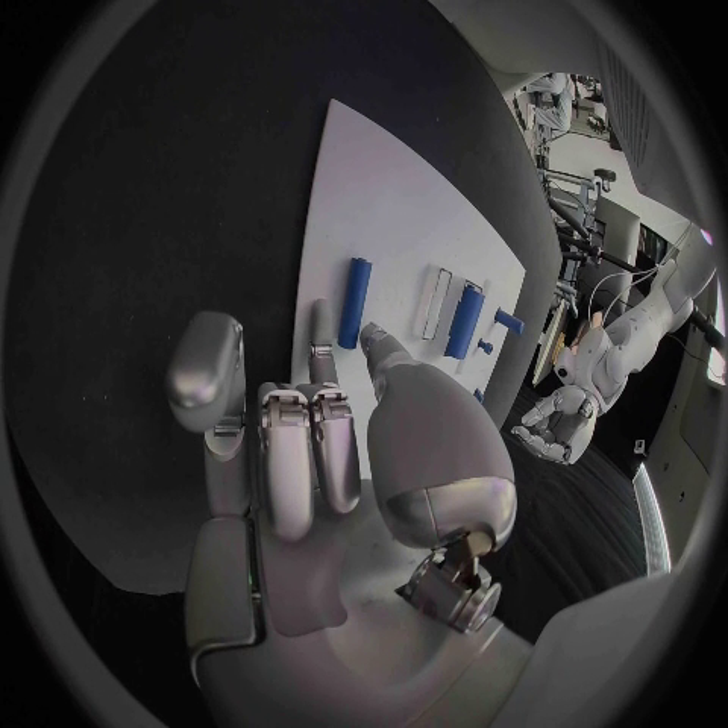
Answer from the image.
How far into the scene is the spot at (279,345), counting from the camera? Round it.

14 centimetres

how far past the spot at (369,393) is the spot at (480,332), depth-wise
Round it.

6 centimetres

Work out how far the spot at (329,164) is from the camera's viewpoint. Round it.

10 centimetres

whether the spot at (348,249) is farther from the viewer than the spot at (470,208)

no

Camera distance of the spot at (343,146)? Round it.

10 centimetres

